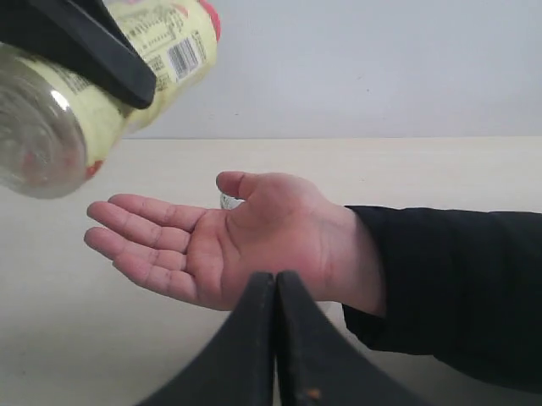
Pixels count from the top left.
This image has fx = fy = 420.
[request] For the fingers to point straight at the yellow bottle located at (80, 111), how much horizontal and vertical travel is needed in centimeters?
[reply] left: 6.2, then up: 4.9
[request] fingertips to the yellow bottle located at (80, 111), forward component along the tool axis only in centimeters? Just the number.
[reply] 3.6
